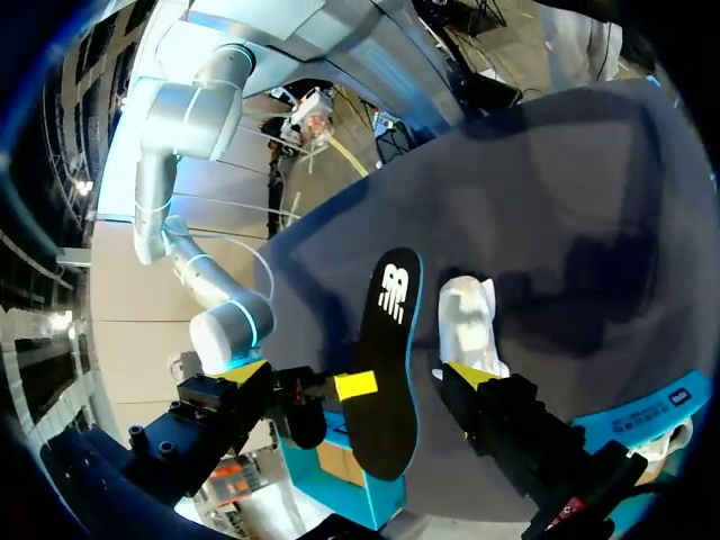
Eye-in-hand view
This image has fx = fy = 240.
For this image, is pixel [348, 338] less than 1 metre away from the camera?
Yes

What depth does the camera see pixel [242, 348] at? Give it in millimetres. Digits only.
376

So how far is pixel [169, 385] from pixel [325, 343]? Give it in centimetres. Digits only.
187

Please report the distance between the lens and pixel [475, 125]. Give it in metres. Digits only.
0.40

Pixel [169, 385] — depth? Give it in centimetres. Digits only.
141

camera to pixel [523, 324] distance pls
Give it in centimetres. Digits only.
34

